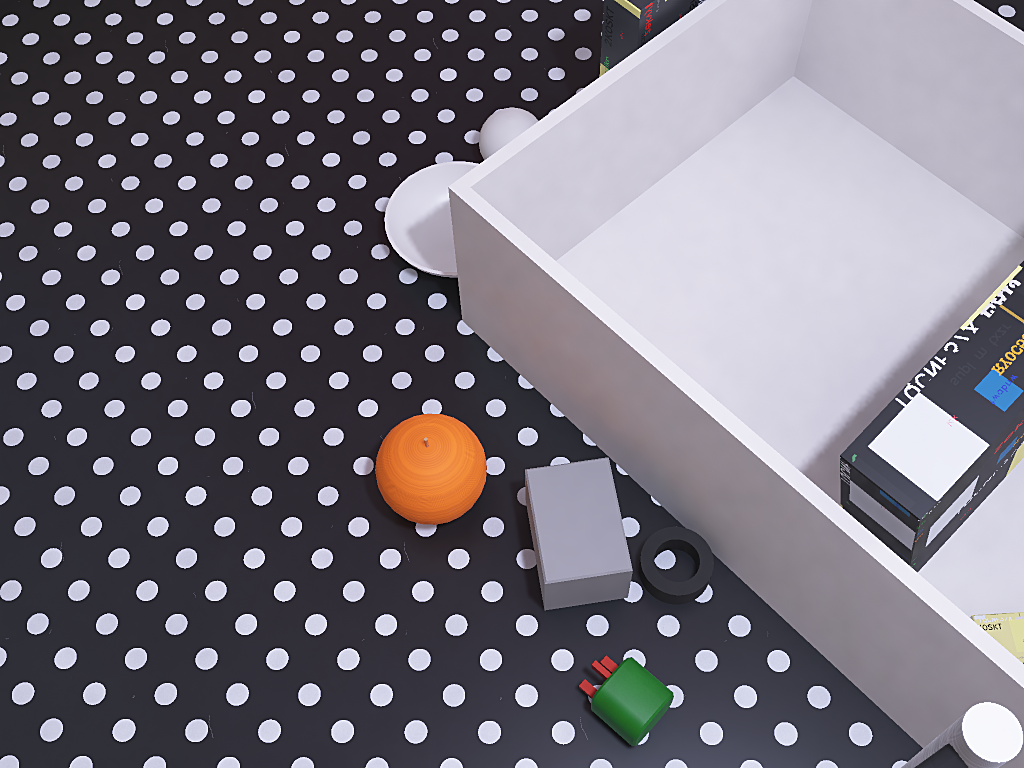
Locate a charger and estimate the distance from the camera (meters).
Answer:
(628, 698), 0.784 meters

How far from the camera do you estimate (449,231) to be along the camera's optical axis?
39.97 inches

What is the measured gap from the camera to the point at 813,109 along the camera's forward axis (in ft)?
3.523

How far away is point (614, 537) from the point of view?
821mm

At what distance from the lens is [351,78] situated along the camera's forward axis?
110.8 centimetres

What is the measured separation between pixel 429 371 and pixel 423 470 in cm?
13.9

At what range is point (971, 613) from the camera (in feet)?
2.768

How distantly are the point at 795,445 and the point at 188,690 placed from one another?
0.472 meters

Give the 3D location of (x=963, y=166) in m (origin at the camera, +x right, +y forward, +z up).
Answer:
(0.373, 1.002, 0.180)

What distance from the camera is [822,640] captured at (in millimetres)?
819

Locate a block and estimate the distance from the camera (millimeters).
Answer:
(577, 533), 823 millimeters

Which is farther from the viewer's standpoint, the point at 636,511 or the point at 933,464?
the point at 636,511

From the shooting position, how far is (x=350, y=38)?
3.718 feet

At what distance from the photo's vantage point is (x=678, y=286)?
0.984 metres

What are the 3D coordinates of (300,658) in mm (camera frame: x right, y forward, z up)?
(-147, 842, -191)

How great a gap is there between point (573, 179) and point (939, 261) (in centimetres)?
31.4

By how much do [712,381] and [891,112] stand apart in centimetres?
29.5

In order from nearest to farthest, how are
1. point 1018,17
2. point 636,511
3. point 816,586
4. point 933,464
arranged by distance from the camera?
point 933,464 → point 816,586 → point 636,511 → point 1018,17

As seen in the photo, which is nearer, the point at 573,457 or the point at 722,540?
the point at 722,540
